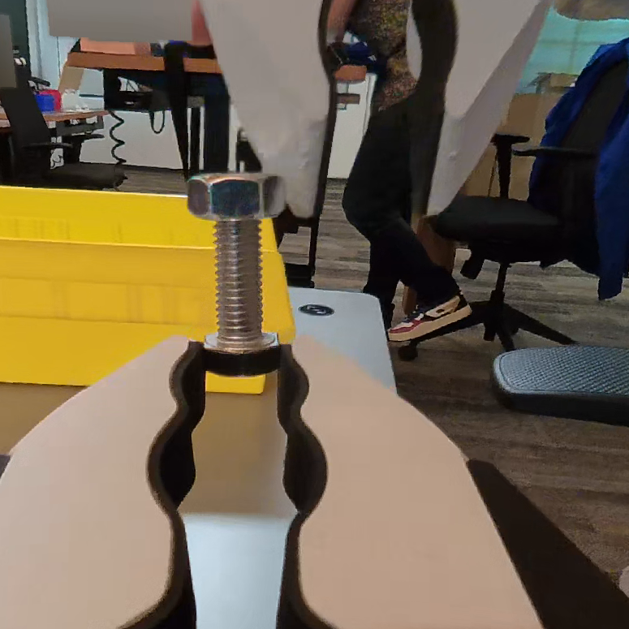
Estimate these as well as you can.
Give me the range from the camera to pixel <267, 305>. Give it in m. 0.419 m
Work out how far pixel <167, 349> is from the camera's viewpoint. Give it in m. 0.119 m
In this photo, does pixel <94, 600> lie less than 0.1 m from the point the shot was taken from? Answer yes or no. Yes
